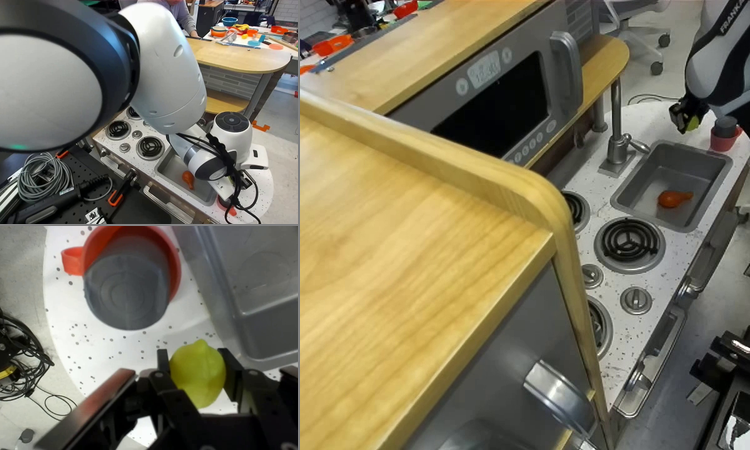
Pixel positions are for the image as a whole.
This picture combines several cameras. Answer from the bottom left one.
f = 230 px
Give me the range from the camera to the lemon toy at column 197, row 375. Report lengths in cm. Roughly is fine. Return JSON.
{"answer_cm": 14}

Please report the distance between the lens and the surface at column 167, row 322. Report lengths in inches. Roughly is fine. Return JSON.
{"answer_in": 8}

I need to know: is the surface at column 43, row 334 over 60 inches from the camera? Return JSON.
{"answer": false}

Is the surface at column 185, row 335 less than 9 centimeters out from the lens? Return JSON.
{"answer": false}

